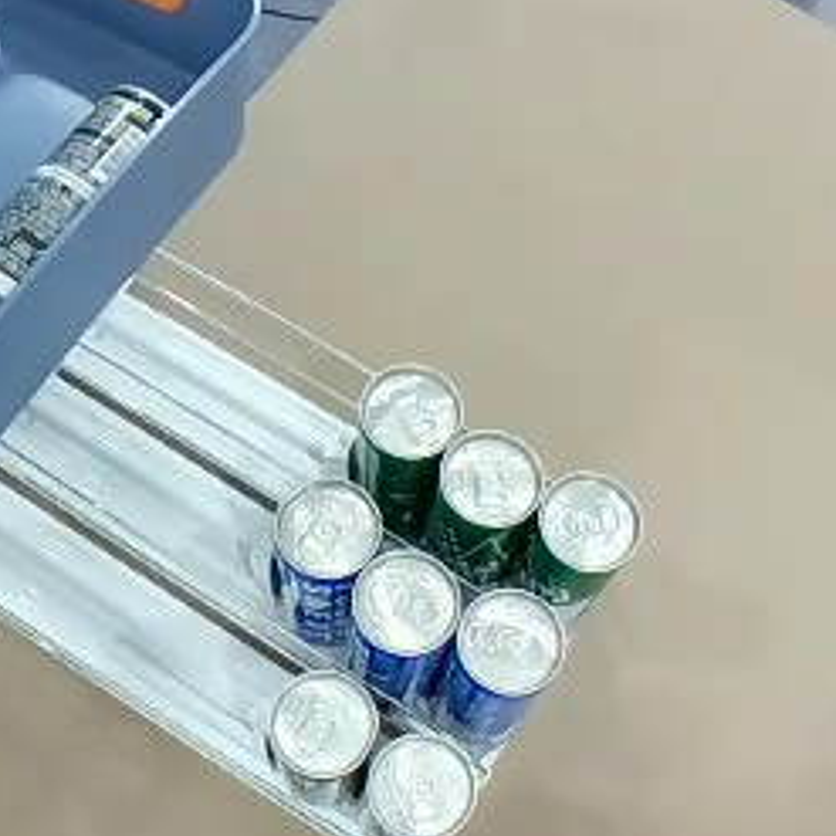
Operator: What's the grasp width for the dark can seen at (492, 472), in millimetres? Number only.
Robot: 46
